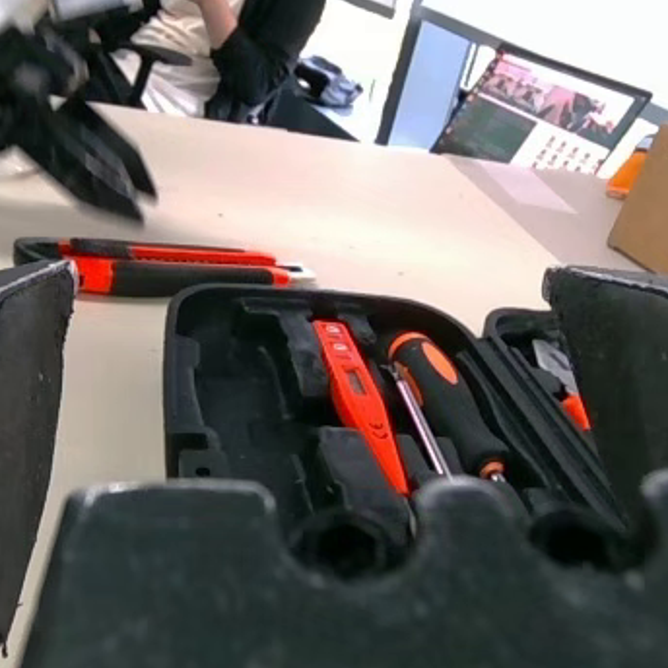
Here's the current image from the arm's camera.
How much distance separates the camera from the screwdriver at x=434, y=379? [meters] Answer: 0.316 meters
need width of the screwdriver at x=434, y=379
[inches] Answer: 0.8 inches
